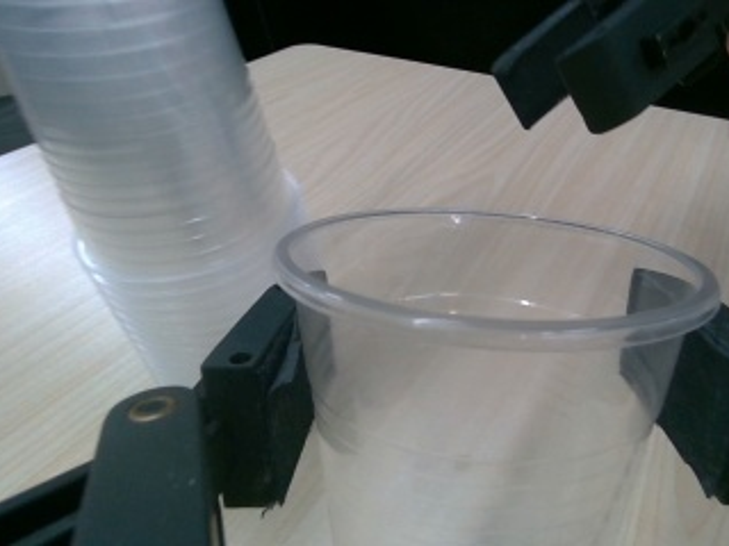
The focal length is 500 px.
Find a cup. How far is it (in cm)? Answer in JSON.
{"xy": [468, 444], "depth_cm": 6.6}
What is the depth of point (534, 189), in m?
0.345
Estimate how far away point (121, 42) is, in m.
0.109
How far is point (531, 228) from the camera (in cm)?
12.3
